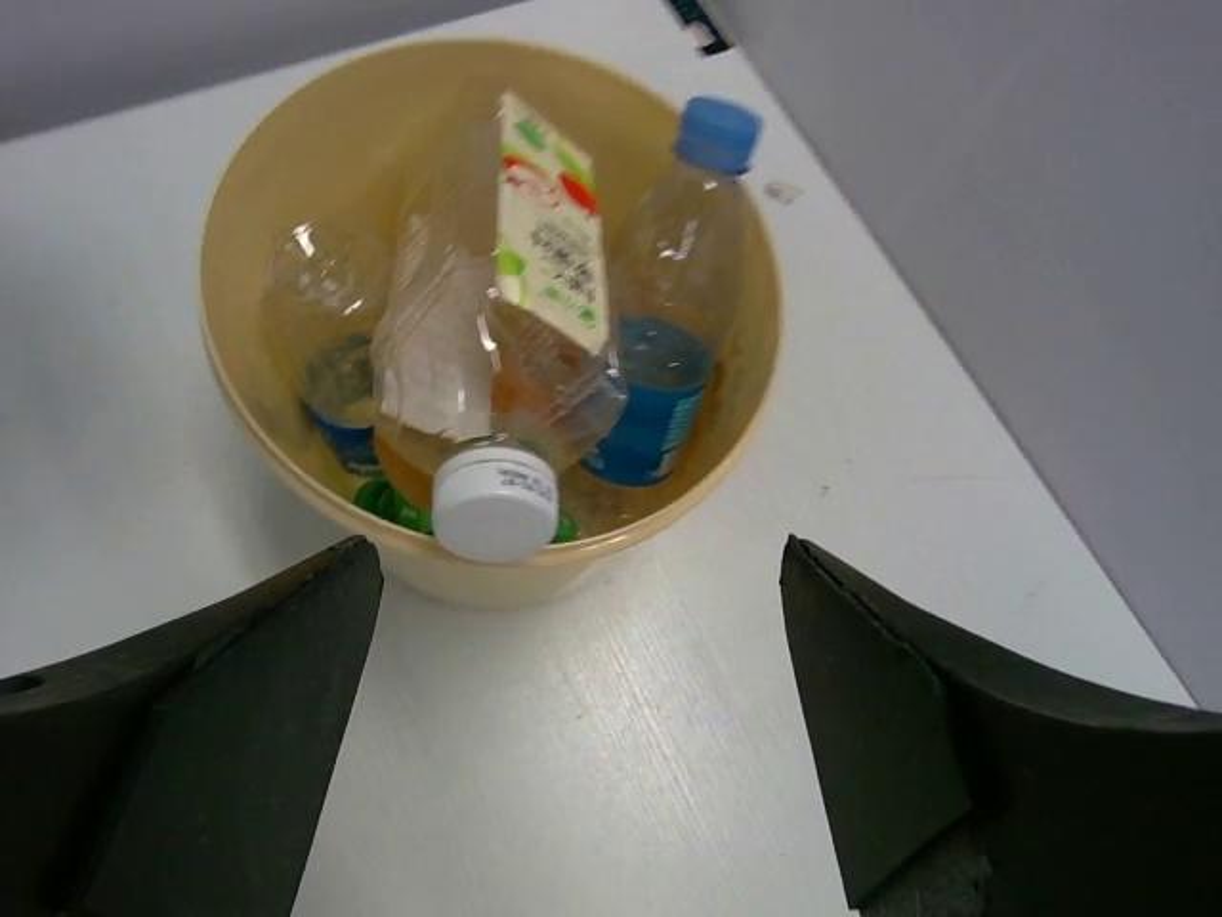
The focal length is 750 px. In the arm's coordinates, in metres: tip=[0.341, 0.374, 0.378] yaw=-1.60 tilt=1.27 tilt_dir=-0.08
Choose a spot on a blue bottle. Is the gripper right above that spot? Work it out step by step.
Blue bottle: pixel (676, 256)
Where the gripper would land: (511, 700)
Offset right in the image ≈ 0.057 m
Offset up in the image ≈ 0.180 m
Image right, in the arm's axes = (cos(yaw), sin(yaw)) = (cos(-1.60), sin(-1.60)) = (-0.029, -1.000)
Image up, in the arm's axes = (-sin(yaw), cos(yaw)) = (1.000, -0.029)
Move = offset right × image right + offset up × image up = 0.057 × (-0.029, -1.000) + 0.180 × (1.000, -0.029) = (0.178, -0.062) m
New position = tip + move = (0.341, 0.374) + (0.178, -0.062) = (0.519, 0.312) m
Distance to move = √(0.178² + (-0.062)²) = 0.188 m
Lined up (within 0.02 m)? 0.188 ≥ 0.02, so no
